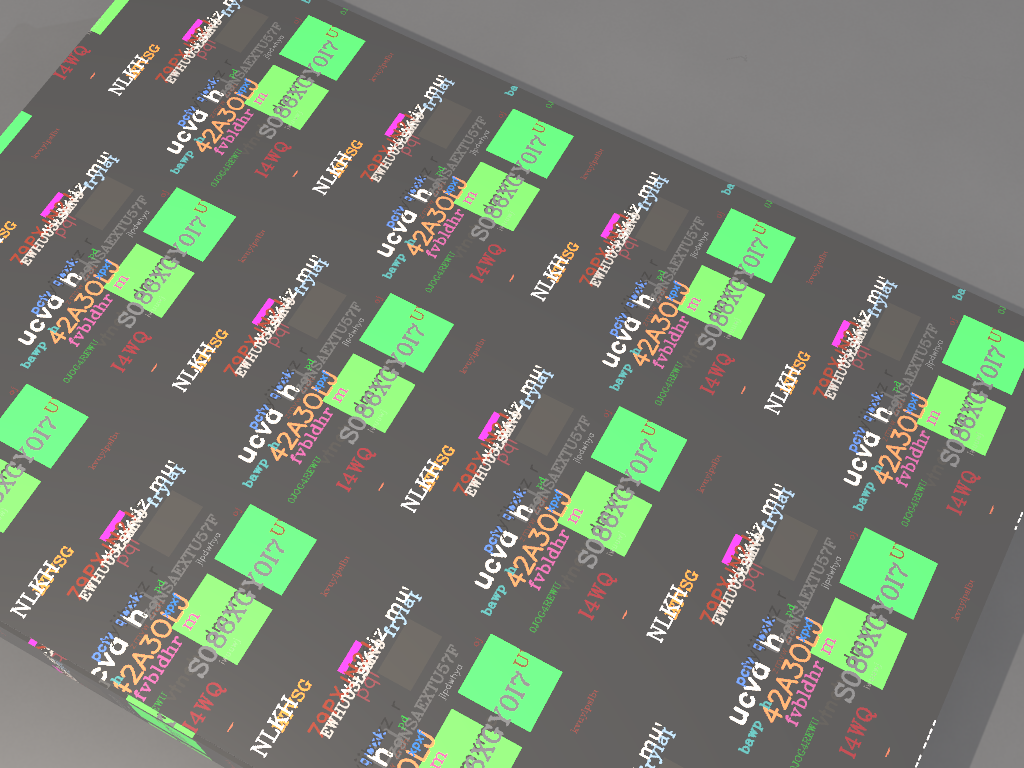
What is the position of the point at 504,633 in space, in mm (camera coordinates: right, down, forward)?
(-2, 51, 297)

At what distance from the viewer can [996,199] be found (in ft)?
1.220

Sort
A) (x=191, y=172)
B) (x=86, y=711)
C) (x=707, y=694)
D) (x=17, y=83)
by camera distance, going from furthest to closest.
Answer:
1. (x=17, y=83)
2. (x=191, y=172)
3. (x=86, y=711)
4. (x=707, y=694)

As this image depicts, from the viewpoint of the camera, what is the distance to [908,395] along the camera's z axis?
0.322 metres

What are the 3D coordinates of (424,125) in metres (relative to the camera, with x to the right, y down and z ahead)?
(-0.021, -0.062, 0.350)

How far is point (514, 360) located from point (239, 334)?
0.203 ft

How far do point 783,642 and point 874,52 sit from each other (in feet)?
0.575

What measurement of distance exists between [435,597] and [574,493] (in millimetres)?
37

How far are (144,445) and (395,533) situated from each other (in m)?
0.058

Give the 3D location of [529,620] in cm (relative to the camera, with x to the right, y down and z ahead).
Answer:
(0.4, 4.8, 29.9)

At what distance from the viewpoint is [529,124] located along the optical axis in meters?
0.351

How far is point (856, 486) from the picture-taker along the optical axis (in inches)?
12.29

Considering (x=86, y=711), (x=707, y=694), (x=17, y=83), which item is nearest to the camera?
(x=707, y=694)

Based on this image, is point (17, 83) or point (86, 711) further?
point (17, 83)

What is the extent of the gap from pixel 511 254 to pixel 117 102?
0.341 feet

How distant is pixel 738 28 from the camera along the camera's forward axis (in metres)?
0.394

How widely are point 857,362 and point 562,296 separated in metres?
0.068

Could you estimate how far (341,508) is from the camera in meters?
0.308

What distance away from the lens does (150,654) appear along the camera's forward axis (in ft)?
0.966

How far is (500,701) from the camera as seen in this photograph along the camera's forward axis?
291mm

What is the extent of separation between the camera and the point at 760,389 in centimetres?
32.2

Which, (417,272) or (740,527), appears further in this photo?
(417,272)
